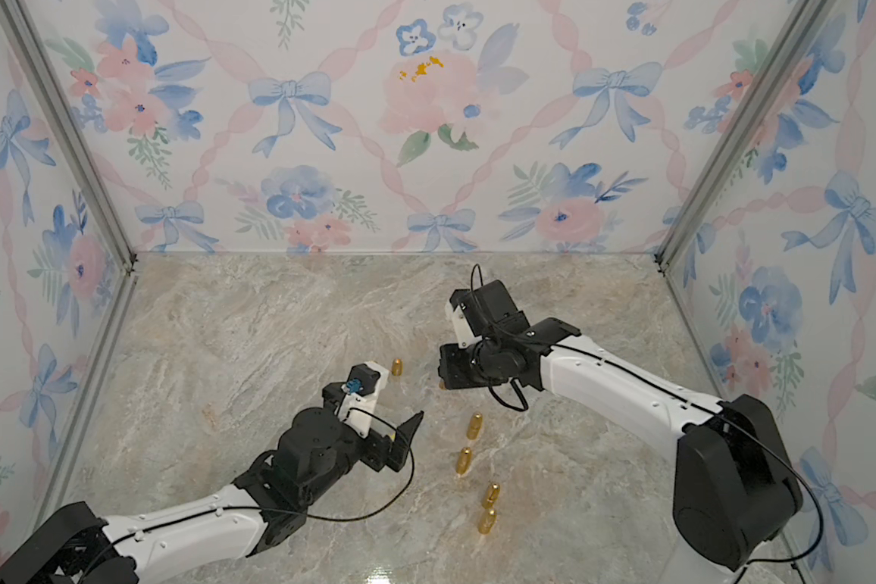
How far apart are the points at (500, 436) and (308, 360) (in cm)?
37.2
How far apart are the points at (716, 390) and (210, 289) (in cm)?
101.8
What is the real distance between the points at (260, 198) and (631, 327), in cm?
78.6
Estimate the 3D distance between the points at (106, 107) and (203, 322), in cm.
42.4
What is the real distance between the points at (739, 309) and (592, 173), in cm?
36.8
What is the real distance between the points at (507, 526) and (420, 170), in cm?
65.7
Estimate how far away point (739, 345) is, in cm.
104.8
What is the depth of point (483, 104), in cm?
100.0
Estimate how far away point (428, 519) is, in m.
0.88
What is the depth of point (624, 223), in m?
1.21
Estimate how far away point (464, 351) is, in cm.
82.2
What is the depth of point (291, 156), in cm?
108.0
